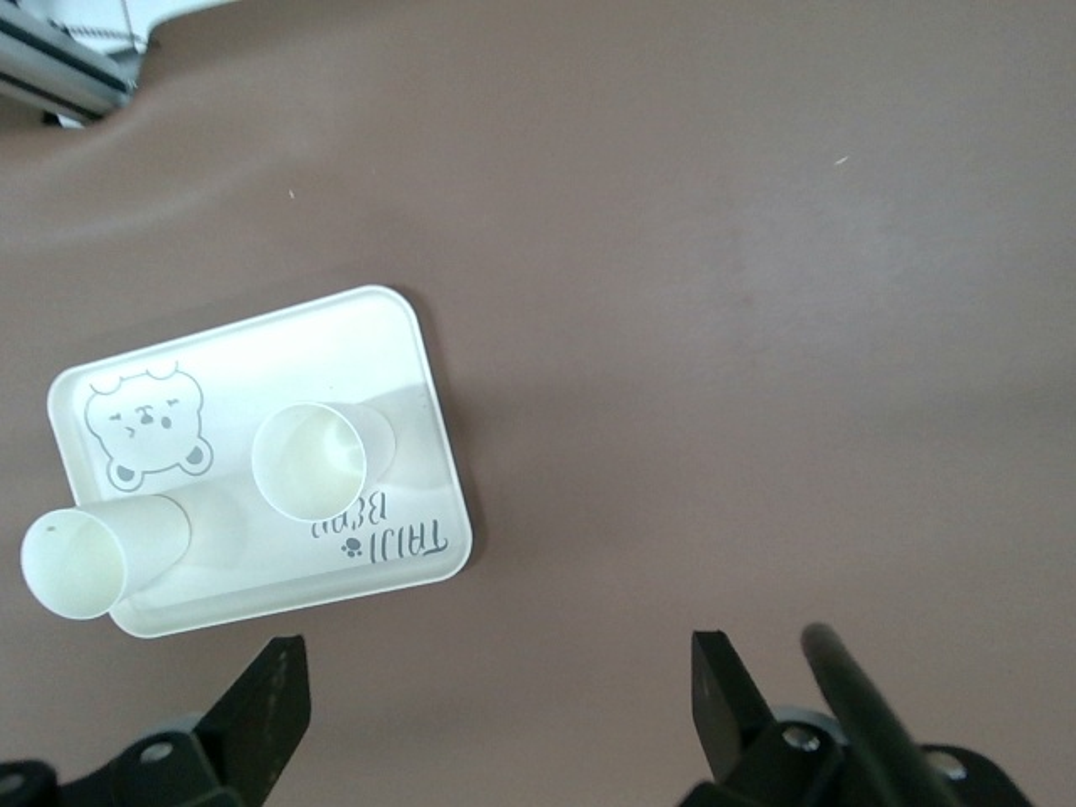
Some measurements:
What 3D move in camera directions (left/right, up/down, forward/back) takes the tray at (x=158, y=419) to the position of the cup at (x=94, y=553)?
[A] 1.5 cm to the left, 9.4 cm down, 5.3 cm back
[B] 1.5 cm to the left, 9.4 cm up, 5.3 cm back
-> [A]
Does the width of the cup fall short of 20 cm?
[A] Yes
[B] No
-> [A]
